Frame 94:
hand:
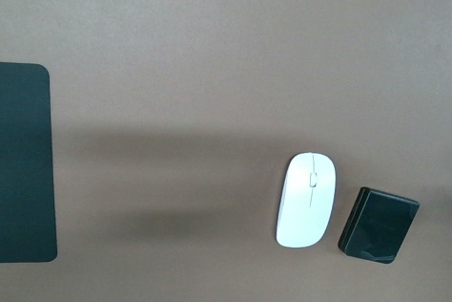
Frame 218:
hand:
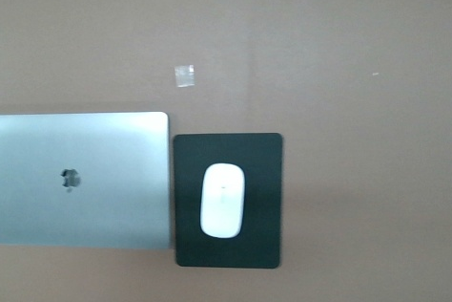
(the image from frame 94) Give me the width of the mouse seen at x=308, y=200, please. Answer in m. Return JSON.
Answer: {"answer_m": 0.060}
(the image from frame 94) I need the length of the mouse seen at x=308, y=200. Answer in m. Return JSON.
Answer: {"answer_m": 0.112}
